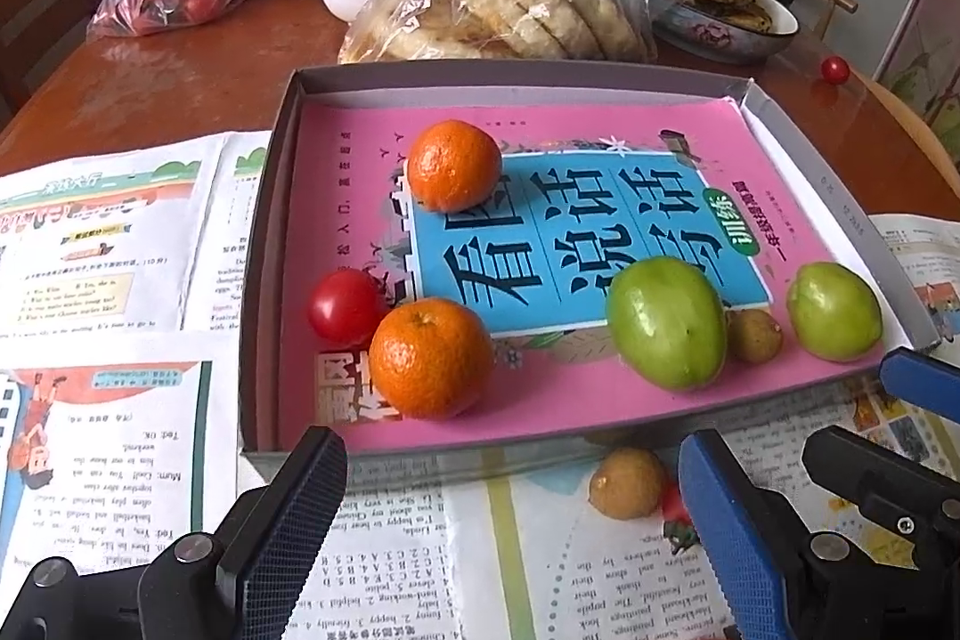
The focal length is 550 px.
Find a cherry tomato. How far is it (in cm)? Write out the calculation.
Location: (343, 305)
Edges: (325, 343), (366, 273)
Span in the image = √((366 − 325)² + (343 − 273)²) = 81 px
Actual span ≈ 3.0 cm
Depth = focal length × actual span / span in the image = 550 × 3.0 / 81 = 20.4 cm
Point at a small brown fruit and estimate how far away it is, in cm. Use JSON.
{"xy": [752, 334], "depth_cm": 21.3}
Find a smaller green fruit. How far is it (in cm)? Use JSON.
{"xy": [834, 310], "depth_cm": 21.1}
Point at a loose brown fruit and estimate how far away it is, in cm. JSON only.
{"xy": [625, 481], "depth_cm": 17.2}
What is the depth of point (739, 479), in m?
0.09
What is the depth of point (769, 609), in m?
0.07
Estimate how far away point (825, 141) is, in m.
0.40
